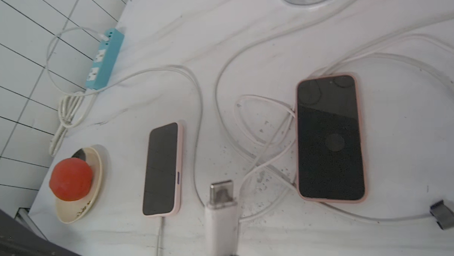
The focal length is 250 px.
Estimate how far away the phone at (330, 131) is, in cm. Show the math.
Actual size ≈ 14.9 cm
Edge pixels: (330, 76), (331, 201)
Size in the image = √((331 - 330)² + (201 - 76)²) = 125 px
Distance = focal length × actual size / size in the image = 250 × 14.9 / 125 = 29.8 cm
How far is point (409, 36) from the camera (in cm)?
30.5
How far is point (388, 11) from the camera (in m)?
0.33
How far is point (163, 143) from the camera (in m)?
0.46
